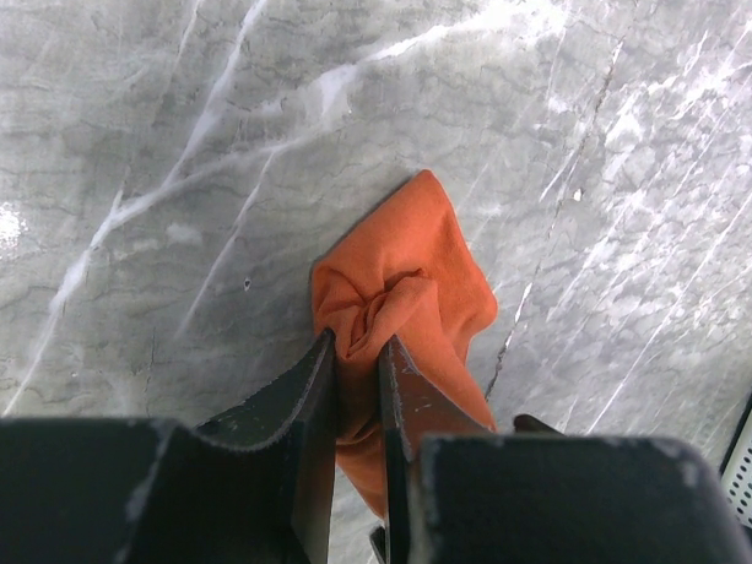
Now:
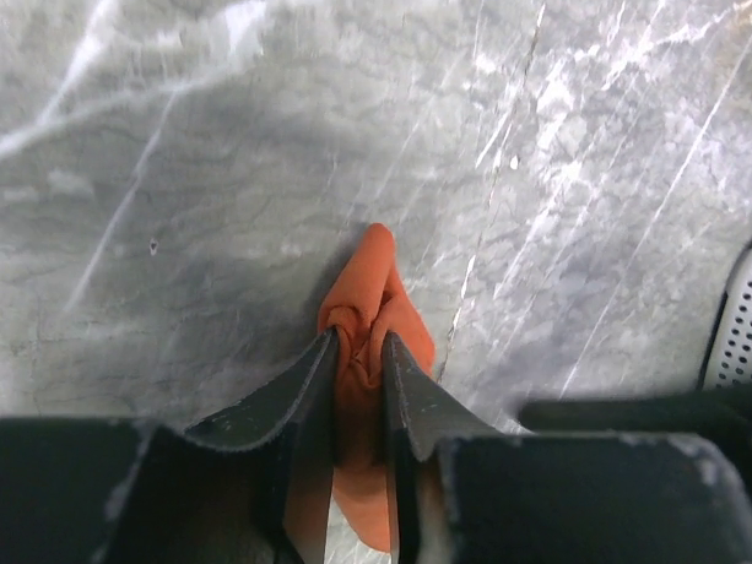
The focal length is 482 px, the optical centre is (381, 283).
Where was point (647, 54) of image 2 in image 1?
[726, 80]
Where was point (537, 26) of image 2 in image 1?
[613, 63]
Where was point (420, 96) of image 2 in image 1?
[491, 139]
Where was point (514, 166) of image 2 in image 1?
[577, 198]
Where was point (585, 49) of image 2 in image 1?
[661, 81]
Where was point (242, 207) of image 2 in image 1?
[323, 248]
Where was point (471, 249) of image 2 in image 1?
[528, 277]
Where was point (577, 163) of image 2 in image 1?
[641, 192]
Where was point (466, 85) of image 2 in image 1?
[537, 125]
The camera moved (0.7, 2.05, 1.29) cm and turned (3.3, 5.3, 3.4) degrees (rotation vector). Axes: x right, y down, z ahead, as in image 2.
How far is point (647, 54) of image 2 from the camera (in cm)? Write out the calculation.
In image 1: (726, 80)
Lens distortion: small
Corrected for the turn = (726, 80) rotated by (-3.3, -5.3, -3.4) degrees = (645, 105)
Parallax in y = 105 − 54 = 51 px
Pixels from centre = 105 − 283 = -178 px
Depth = (focal length × move down − pixels from centre × move ahead) ÷ parallax = (482 × 2.05 − (-178) × 1.29) ÷ 51 = (988.1 − (-229.62)) ÷ 51 = 1217.72 ÷ 51 = 23.9 cm
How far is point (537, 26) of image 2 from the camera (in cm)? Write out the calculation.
In image 1: (613, 63)
Lens distortion: small
Corrected for the turn = (613, 63) rotated by (-3.3, -5.3, -3.4) degrees = (544, 92)
Parallax in y = 92 − 26 = 66 px
Pixels from centre = 92 − 283 = -191 px
Depth = (focal length × move down − pixels from centre × move ahead) ÷ parallax = (482 × 2.05 − (-191) × 1.29) ÷ 66 = (988.1 − (-246.39)) ÷ 66 = 1234.49 ÷ 66 = 18.7 cm
